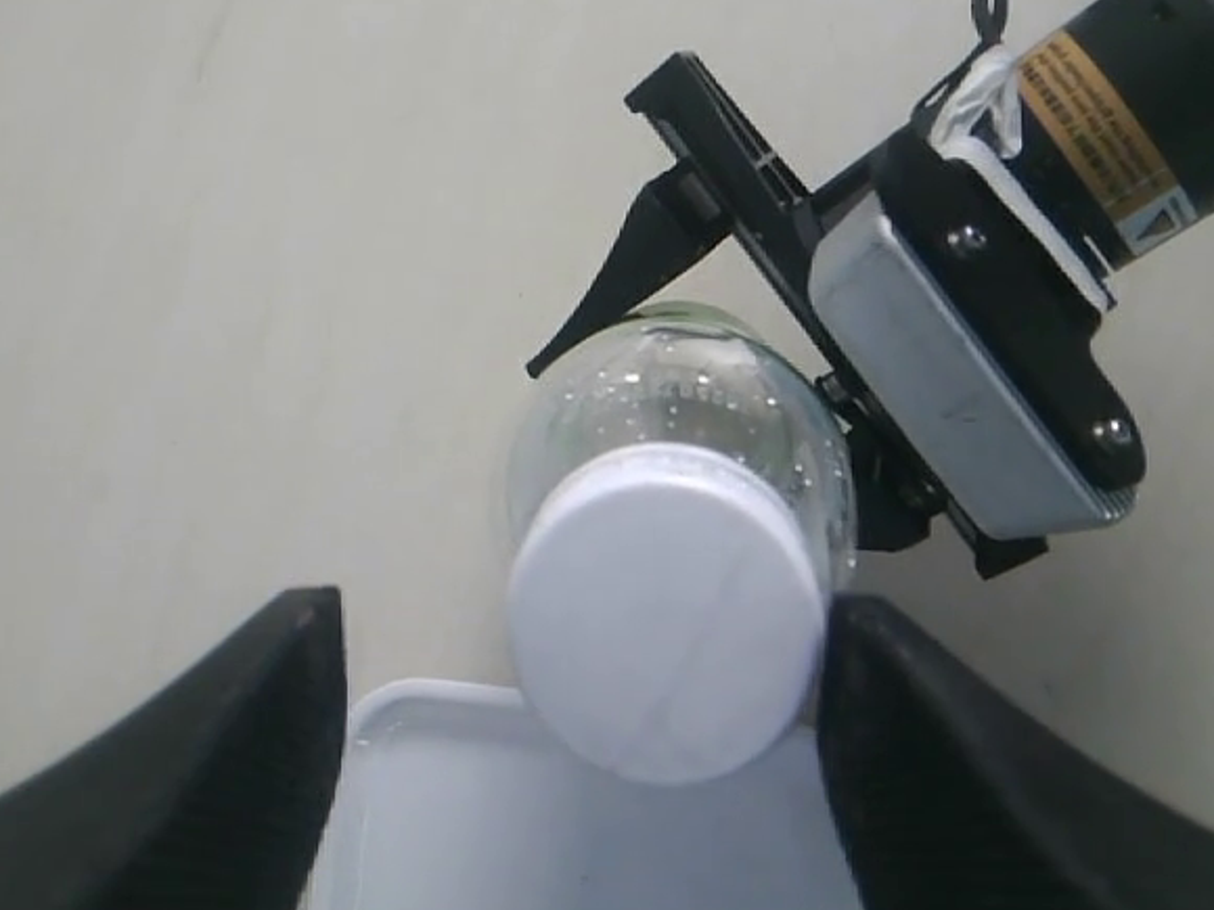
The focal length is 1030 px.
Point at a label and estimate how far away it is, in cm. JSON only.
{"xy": [1114, 155], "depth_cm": 23.3}
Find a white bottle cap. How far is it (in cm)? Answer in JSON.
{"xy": [666, 605], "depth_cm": 13.1}
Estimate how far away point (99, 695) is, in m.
0.388
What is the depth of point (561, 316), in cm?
38.3
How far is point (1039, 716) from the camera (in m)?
0.327
